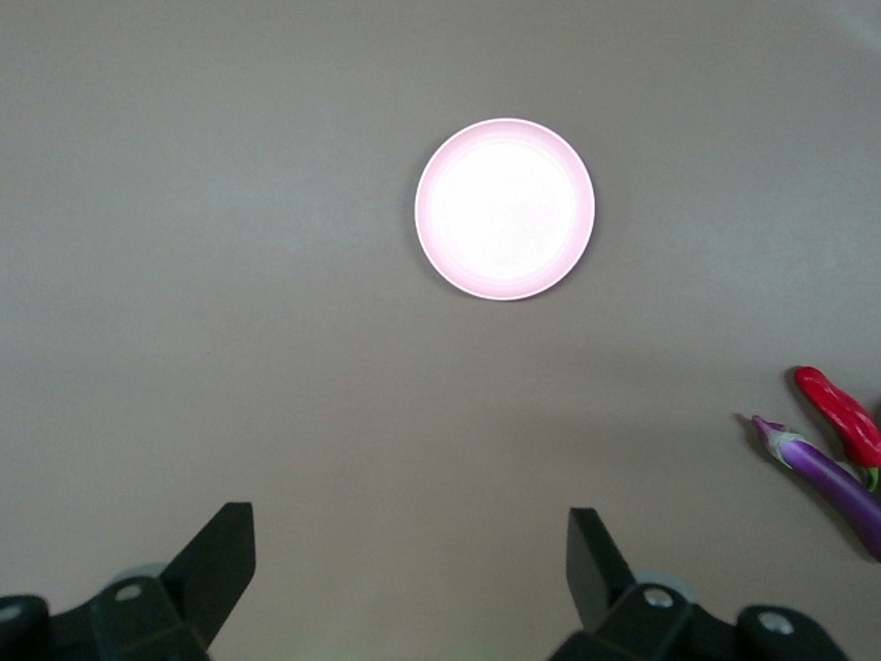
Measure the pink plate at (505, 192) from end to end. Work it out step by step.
Physical size ≈ 19.7 cm
Opposite edges: (505, 119), (505, 299)
Size in the image = 299 - 119 = 180 px
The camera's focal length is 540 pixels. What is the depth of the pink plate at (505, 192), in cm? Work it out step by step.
Distance = focal length · physical size / size in the image = 540 · 19.7 / 180 = 59.1 cm
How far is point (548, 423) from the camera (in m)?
0.637
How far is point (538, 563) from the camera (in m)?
0.656
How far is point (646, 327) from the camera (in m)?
0.619
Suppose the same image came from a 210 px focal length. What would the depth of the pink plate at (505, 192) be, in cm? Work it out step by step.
Distance = focal length · physical size / size in the image = 210 · 19.7 / 180 = 23.0 cm
